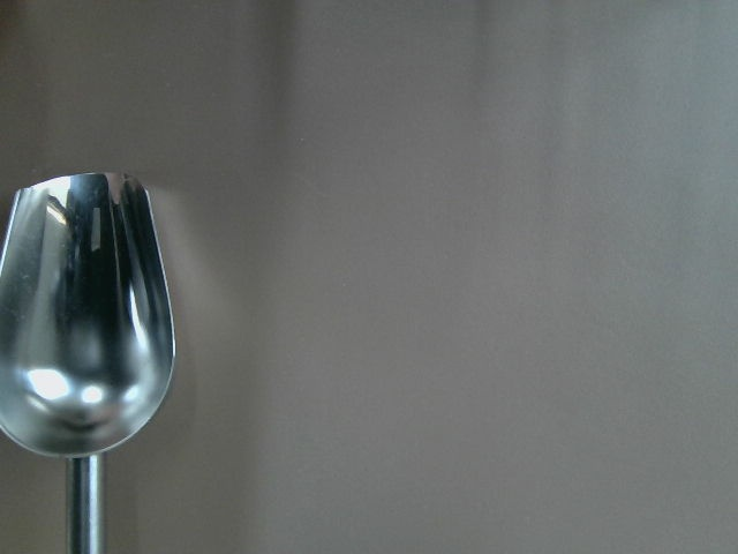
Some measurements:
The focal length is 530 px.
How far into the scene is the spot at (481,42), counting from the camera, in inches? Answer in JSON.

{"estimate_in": 11.6}

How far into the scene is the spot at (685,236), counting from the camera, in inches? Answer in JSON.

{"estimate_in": 12.0}

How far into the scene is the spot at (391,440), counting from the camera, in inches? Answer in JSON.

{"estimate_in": 12.3}

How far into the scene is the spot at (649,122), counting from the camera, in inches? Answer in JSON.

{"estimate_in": 11.8}

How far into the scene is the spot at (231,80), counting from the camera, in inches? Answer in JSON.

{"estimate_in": 11.5}

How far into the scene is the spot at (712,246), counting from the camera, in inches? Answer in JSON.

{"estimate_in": 12.1}

